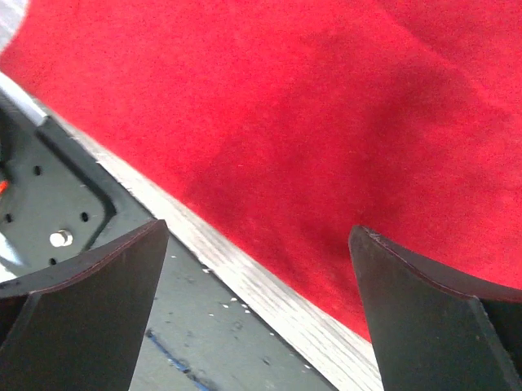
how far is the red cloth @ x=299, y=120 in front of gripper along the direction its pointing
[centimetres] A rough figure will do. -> Approx. 4 cm
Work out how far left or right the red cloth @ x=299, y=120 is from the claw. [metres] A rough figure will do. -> Right 0.02 m
